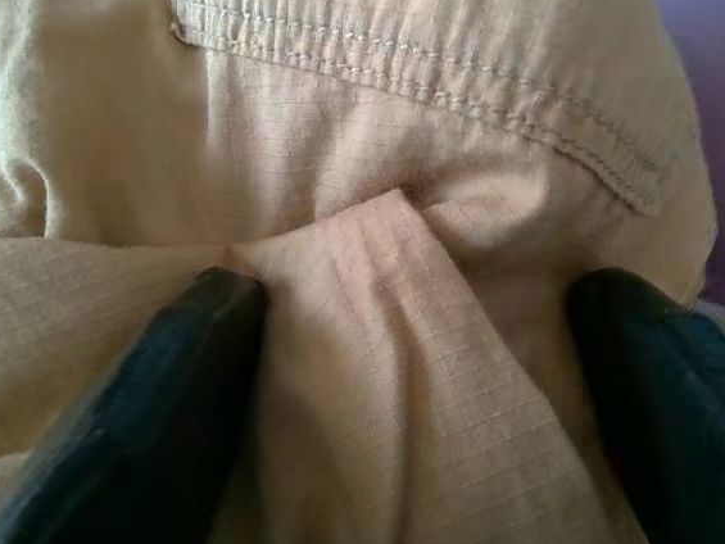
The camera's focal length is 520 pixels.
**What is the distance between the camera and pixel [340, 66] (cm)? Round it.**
Close to 9 centimetres.

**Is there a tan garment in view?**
Yes

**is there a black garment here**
No

